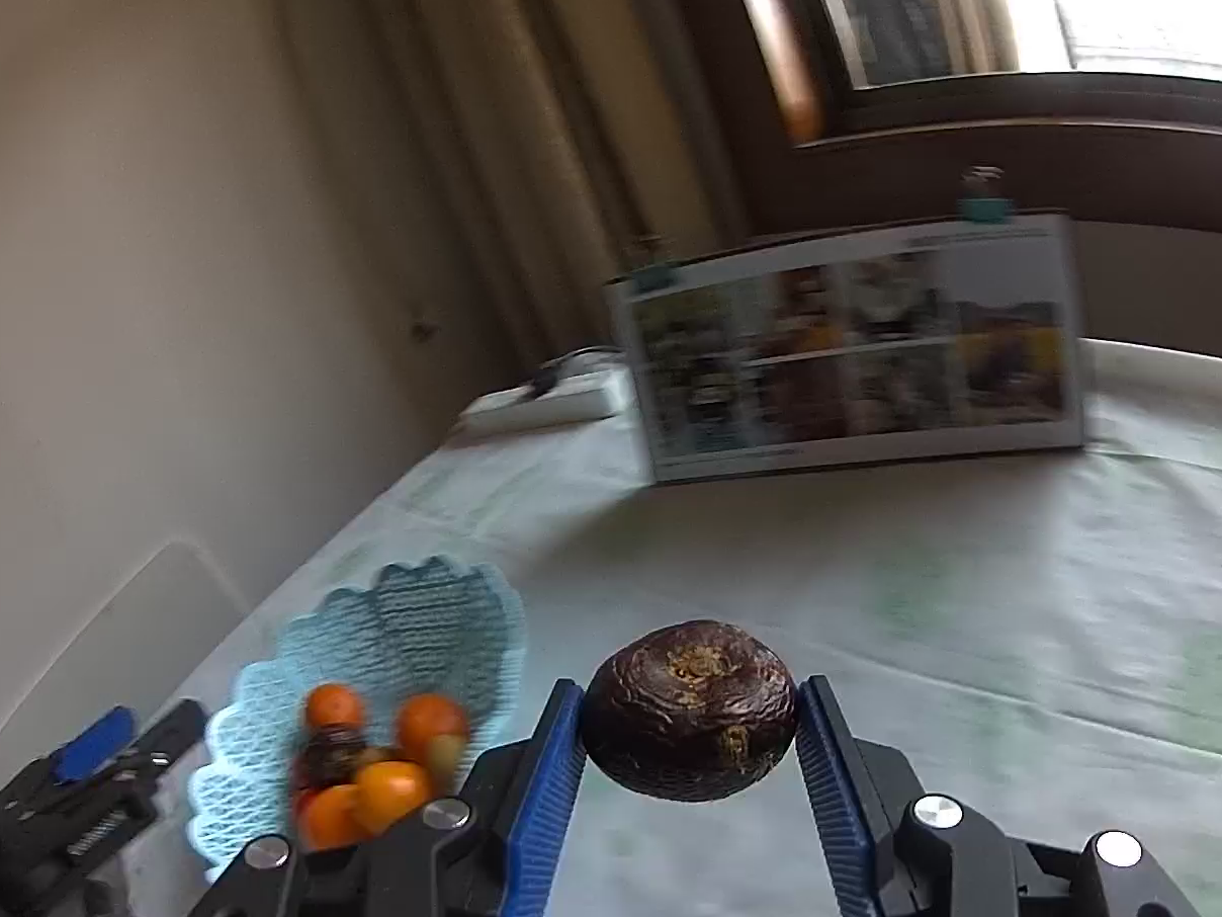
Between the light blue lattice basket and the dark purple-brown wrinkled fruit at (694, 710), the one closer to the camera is the dark purple-brown wrinkled fruit.
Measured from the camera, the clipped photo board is 333 millimetres away.
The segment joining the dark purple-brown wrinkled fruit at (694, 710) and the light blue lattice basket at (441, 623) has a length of 268 millimetres.
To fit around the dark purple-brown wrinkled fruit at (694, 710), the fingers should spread 39 millimetres.
